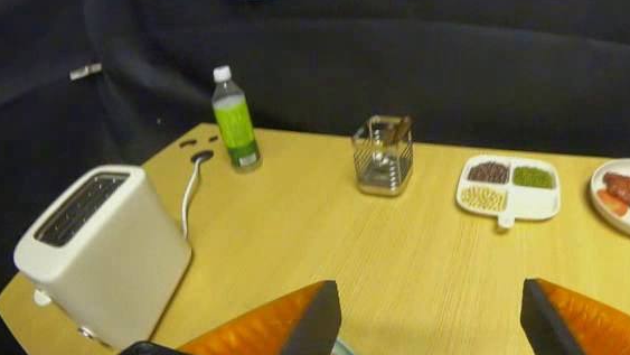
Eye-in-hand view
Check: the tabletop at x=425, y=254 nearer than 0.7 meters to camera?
Yes
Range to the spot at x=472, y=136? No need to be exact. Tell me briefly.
About 0.68 meters.
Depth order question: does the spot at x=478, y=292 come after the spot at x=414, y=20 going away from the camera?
No
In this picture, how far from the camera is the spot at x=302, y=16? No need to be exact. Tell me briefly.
Depth: 0.69 meters.
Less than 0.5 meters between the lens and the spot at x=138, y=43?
No
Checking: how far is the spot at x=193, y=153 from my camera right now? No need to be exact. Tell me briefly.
Roughly 0.83 meters from the viewpoint.
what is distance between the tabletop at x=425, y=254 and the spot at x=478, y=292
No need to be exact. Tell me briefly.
My estimate is 0.09 meters.
